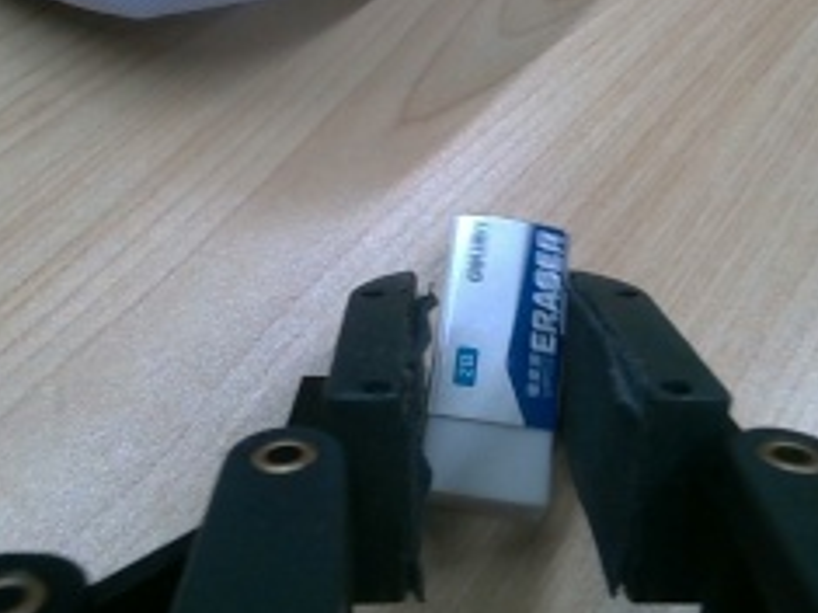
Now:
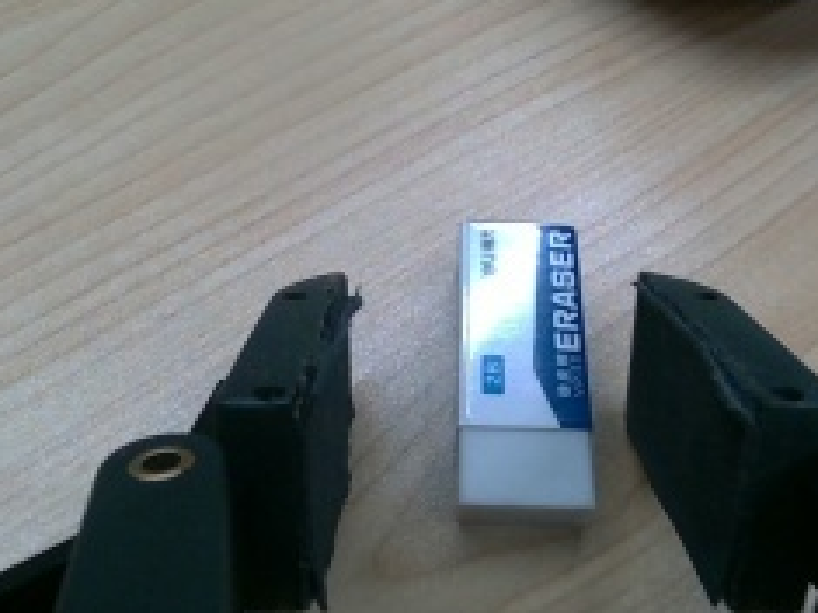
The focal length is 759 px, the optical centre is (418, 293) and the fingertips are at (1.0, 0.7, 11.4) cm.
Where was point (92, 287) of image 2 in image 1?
out of view
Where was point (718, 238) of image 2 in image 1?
[142, 277]
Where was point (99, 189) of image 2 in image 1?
out of view
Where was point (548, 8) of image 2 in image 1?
out of view
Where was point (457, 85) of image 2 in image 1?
out of view
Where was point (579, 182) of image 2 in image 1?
out of view
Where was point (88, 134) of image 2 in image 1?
out of view
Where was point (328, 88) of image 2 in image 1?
out of view
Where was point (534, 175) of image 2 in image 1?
out of view
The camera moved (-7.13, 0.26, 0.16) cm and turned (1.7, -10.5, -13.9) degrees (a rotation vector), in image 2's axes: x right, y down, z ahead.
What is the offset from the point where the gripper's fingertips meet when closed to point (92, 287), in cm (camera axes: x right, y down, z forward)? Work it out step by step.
In image 1: out of view, so can't triangulate
Depth by eye ≈ 12.3 cm
Right of the camera = (x − centre x) × depth ÷ focal length = (92 − 418) × 12.3 ÷ 759 = -5.3 cm
Down from the camera = (y − centre y) × depth ÷ focal length = (287 − 293) × 12.3 ÷ 759 = -0.1 cm
Offset = (right, down, depth) − fingertips = (-5.3, -0.1, 12.3) − (1.0, 0.7, 11.4) = (-6.3, -0.8, 0.9) cm
Between the fingers? no
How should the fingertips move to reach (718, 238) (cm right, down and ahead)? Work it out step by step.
In image 1: (142, 277)
Lens distortion: small
Corrected for the turn = (142, 277) rotated by (-1.7, 10.5, 13.9) degrees = (299, 253)
Parallax in x = 299 − 718 = -419 px
Pixels from centre = 299 − 418 = -119 px
Depth = (focal length × move right − pixels from centre × move ahead) ÷ parallax = (759 × (-7.13) − (-119) × 0.16) ÷ (-419) = (-5411.67 − (-19.04)) ÷ (-419) = -5392.63 ÷ (-419) = 12.9 cm
Right of the camera = (x − centre x) × depth ÷ focal length = (718 − 418) × 12.9 ÷ 759 = 5.1 cm
Down from the camera = (y − centre y) × depth ÷ focal length = (238 − 293) × 12.9 ÷ 759 = -0.9 cm
Offset = (right, down, depth) − fingertips = (5.1, -0.9, 12.9) − (1.0, 0.7, 11.4) = (4.1, -1.6, 1.5) cm
Between the fingers? no
